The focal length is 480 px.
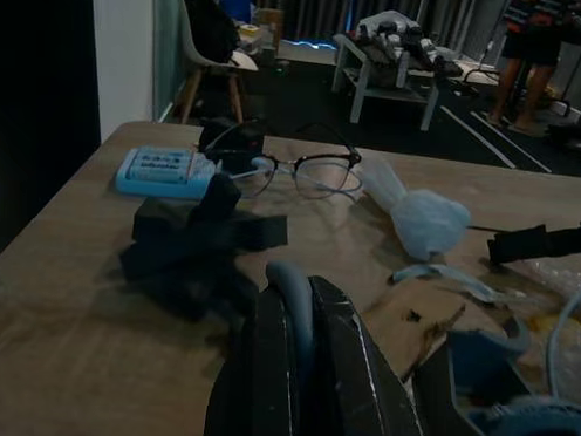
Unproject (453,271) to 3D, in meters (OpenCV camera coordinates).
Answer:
(0.116, 0.038, 0.349)

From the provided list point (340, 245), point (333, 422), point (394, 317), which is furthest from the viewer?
point (340, 245)

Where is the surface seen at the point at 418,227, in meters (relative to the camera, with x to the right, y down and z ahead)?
(0.097, 0.008, 0.372)

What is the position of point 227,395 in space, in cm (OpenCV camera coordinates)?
(-1.0, 2.7, 7.2)

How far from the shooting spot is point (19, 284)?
0.275m

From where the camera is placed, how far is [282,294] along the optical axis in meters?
0.090

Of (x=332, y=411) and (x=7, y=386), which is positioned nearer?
(x=332, y=411)

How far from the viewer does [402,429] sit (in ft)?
0.220

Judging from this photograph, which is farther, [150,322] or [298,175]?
[298,175]

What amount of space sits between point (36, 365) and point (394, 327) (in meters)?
0.190

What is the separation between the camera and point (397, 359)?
0.256 m

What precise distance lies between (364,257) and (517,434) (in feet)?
0.583

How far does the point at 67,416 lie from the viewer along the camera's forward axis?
0.662ft

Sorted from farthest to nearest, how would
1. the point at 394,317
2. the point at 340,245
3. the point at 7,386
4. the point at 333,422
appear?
the point at 340,245 → the point at 394,317 → the point at 7,386 → the point at 333,422

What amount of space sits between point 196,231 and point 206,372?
78mm

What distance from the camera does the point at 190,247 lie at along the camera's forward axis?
0.269 meters

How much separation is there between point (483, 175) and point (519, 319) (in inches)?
12.05

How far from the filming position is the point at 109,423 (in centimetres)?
20.2

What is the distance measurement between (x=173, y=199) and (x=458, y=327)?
236mm

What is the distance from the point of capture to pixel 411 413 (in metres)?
0.071

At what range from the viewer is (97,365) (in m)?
0.230

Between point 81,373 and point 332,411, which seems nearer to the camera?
point 332,411

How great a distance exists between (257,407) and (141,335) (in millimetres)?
203
